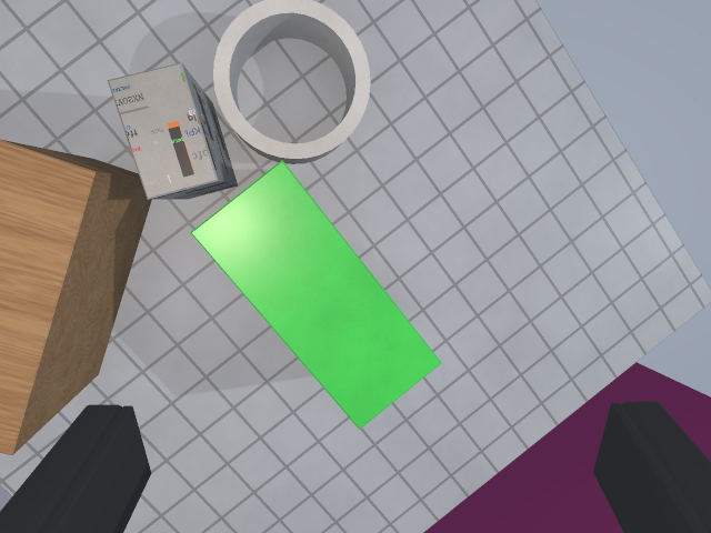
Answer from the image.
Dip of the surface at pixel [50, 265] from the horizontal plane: 0 degrees
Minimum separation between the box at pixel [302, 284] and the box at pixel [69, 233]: 4.5 centimetres
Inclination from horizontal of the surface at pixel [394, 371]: 0 degrees
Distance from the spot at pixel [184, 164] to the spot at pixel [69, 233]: 6.2 centimetres
